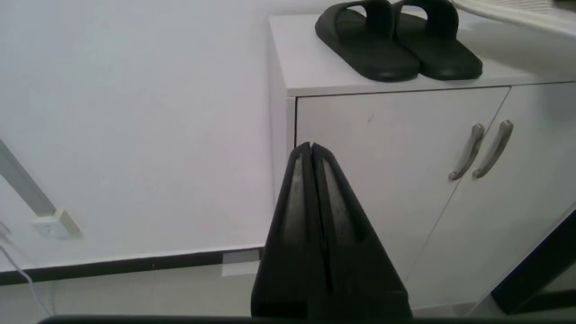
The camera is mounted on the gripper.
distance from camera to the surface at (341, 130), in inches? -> approx. 14.3 inches
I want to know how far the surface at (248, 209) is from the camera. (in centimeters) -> approx. 89.3 centimeters
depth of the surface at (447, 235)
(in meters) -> approx. 0.575 meters
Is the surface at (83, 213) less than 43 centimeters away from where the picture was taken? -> no
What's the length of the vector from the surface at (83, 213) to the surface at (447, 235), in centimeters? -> approx. 92.6 centimeters
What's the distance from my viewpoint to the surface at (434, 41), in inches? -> approx. 15.4 inches
